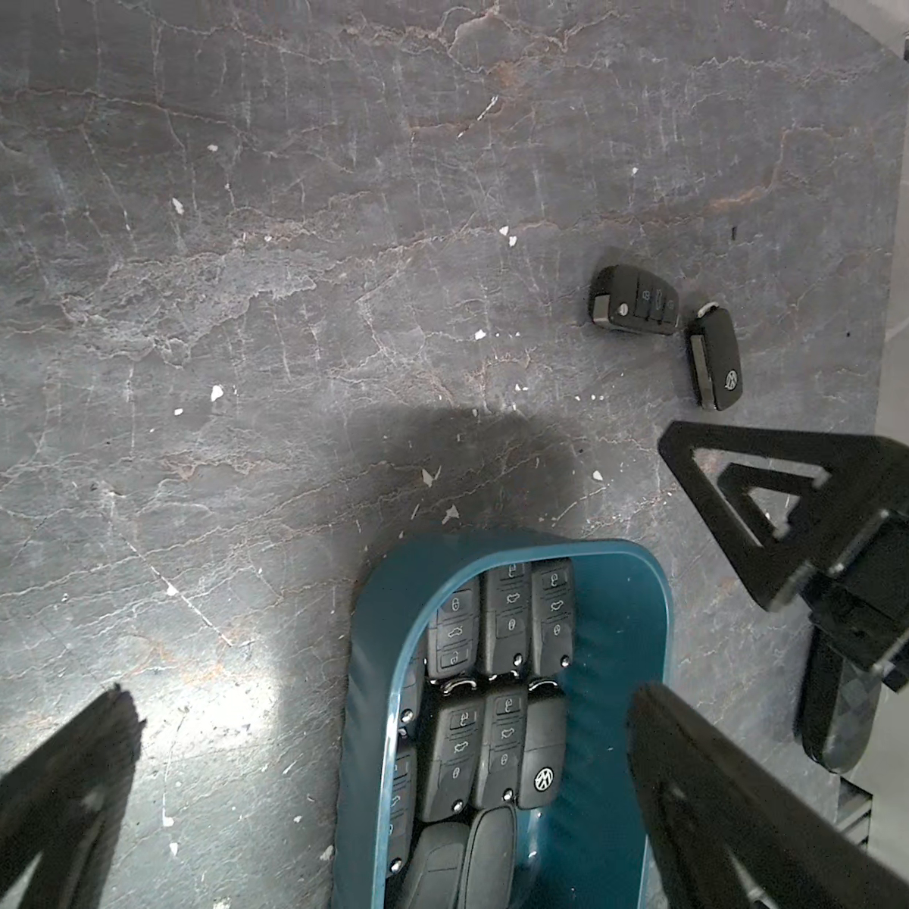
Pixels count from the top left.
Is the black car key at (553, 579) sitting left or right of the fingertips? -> right
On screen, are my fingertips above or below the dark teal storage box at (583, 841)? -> above
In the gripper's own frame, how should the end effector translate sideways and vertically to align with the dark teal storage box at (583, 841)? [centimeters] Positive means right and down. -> [11.7, 24.1]
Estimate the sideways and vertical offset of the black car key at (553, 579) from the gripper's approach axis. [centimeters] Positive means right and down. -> [9.4, 10.5]
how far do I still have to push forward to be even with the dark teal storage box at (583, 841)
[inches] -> 4.0
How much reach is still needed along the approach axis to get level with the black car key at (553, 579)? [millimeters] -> 155
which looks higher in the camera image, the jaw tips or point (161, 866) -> the jaw tips
